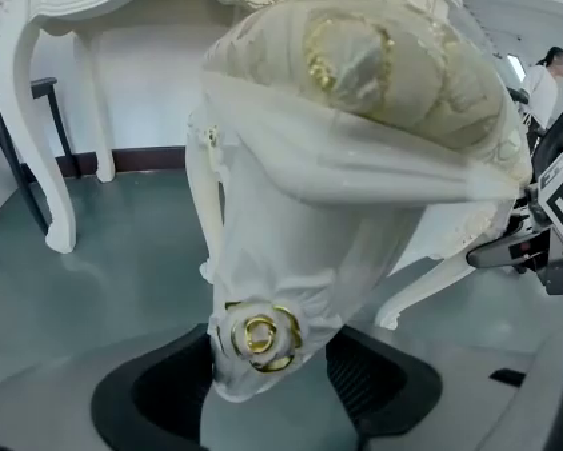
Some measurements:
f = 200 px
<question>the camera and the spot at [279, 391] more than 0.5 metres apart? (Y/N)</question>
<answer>N.</answer>
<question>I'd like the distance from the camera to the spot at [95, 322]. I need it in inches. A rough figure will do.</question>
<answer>The depth is 11 inches.</answer>
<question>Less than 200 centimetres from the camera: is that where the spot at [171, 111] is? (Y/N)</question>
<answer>Y.</answer>
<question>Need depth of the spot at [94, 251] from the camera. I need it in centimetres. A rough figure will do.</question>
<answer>I'd estimate 40 centimetres.</answer>
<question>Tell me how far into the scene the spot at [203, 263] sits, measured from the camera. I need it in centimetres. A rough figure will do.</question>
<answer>46 centimetres, roughly.</answer>
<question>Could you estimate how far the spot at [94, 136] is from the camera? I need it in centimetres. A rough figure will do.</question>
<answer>51 centimetres, roughly.</answer>
